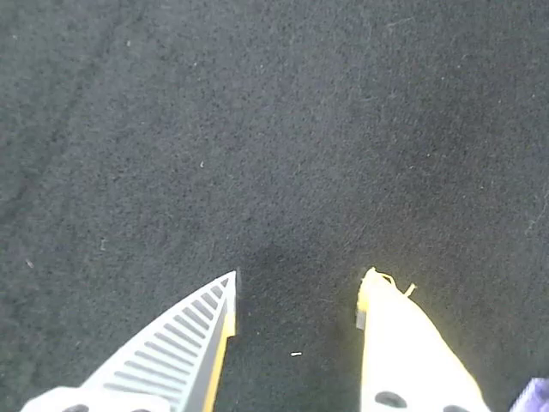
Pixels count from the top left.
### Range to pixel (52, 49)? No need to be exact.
Approximately 13 cm.

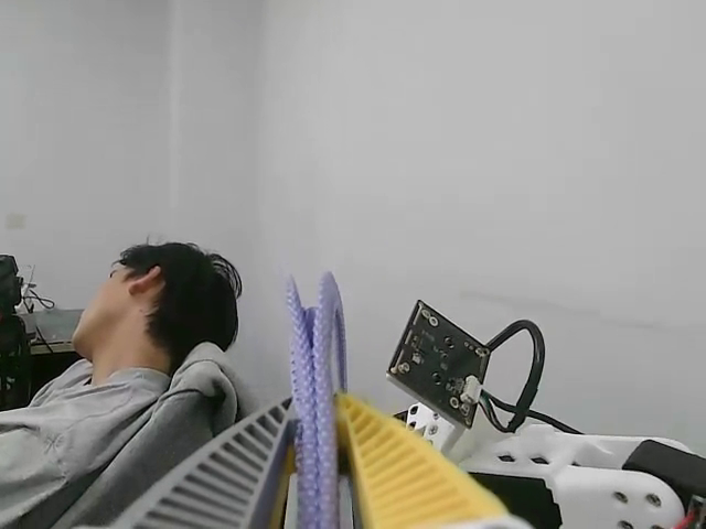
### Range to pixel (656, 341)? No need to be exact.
Approximately 54 cm.

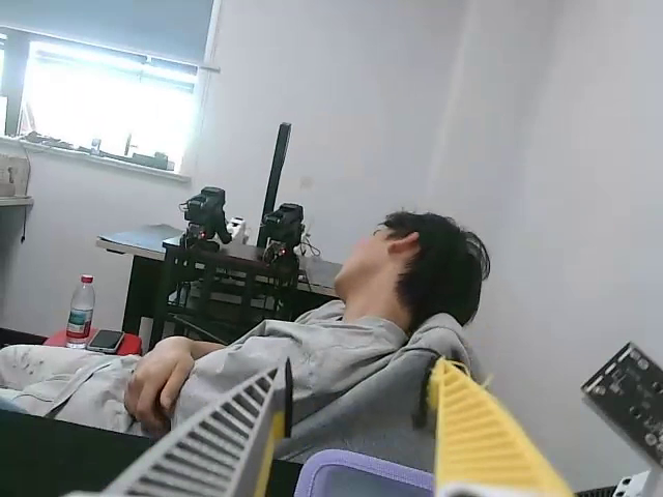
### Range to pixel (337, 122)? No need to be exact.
Approximately 217 cm.

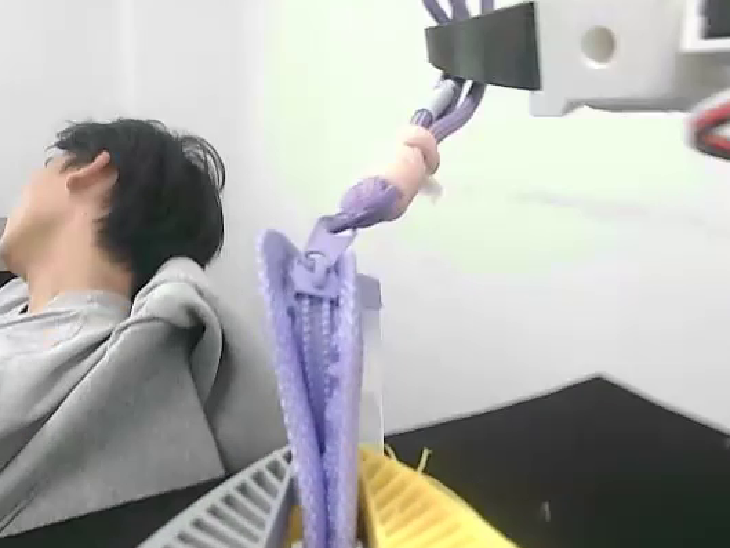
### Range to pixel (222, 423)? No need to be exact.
Approximately 60 cm.

